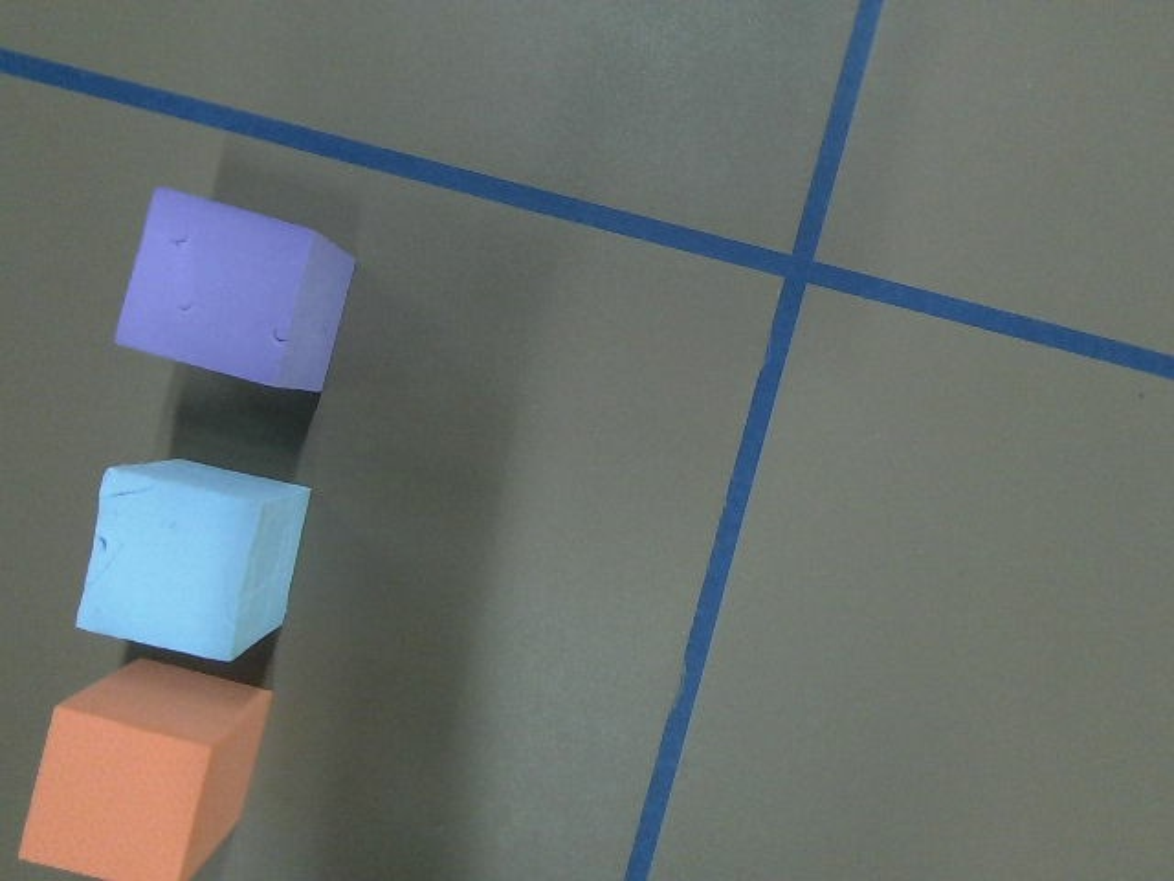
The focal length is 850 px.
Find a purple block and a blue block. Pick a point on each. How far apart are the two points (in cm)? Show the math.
Purple block: at (239, 292), depth ≈ 31.0 cm
Blue block: at (193, 555), depth ≈ 31.5 cm
Offset across the image ≈ 9.9 cm
Depth offset = 31.5 - 31.0 = 0.5 cm
Straight-line distance = sqrt(offset across the image^2 + depth offset^2) = sqrt(9.9^2 + 0.5^2) = 9.9 cm
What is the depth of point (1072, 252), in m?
0.378
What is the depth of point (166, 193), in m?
0.309
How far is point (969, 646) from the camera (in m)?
0.383
